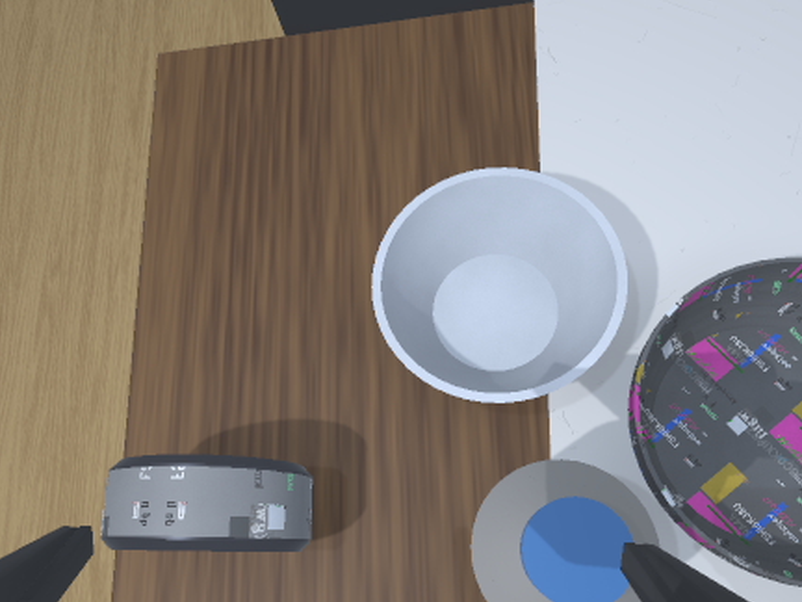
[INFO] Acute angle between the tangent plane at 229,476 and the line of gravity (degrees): 60
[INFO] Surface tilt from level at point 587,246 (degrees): 66
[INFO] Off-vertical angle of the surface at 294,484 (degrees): 18
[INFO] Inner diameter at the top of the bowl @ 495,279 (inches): 3.9
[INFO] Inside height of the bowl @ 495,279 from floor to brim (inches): 1.6
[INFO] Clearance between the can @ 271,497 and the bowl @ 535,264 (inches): 2.4
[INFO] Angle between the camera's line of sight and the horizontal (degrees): 69
